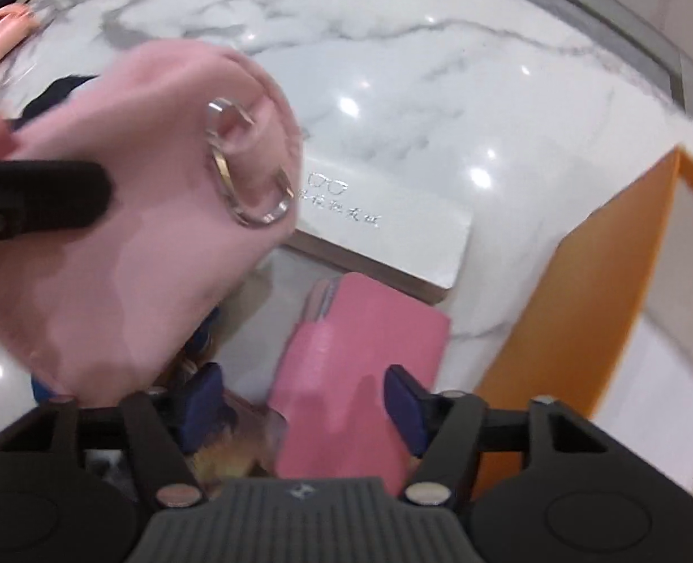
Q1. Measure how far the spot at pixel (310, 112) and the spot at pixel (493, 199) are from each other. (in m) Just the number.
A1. 0.13

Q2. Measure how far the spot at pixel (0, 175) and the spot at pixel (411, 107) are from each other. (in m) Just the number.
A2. 0.25

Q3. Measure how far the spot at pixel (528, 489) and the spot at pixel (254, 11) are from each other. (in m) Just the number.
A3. 0.34

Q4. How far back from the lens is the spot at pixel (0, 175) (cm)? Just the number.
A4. 8

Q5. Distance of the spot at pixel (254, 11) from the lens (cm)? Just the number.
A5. 27

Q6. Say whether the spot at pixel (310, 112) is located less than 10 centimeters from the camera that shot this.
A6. No.

